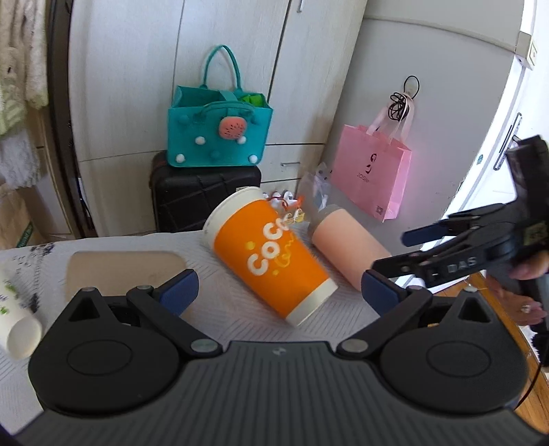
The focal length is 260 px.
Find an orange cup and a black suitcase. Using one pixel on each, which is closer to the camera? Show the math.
Orange cup: at (244, 231), depth ≈ 24.2 cm
Black suitcase: at (185, 196), depth ≈ 72.4 cm
Comparison: 24.2 < 72.4
Closer to the camera: orange cup
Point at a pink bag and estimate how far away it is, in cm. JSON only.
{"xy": [370, 167], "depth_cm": 84.8}
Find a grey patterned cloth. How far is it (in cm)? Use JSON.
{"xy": [225, 310], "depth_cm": 24.1}
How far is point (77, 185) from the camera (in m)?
0.853
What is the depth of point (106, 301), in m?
0.079
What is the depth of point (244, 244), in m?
0.240
